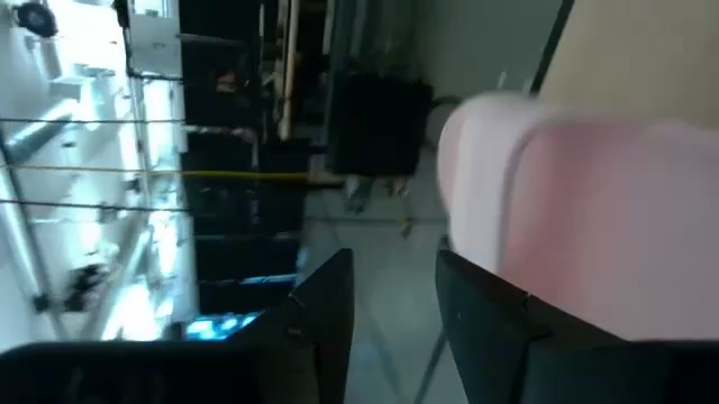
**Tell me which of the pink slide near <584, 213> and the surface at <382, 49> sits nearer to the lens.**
the pink slide near <584, 213>

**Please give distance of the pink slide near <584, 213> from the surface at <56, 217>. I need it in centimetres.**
around 392.6 centimetres

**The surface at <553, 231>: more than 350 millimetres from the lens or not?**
no

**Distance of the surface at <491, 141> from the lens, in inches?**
around 6.0 inches

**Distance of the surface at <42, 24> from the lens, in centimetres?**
around 279.5 centimetres

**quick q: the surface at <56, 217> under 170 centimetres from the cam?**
no

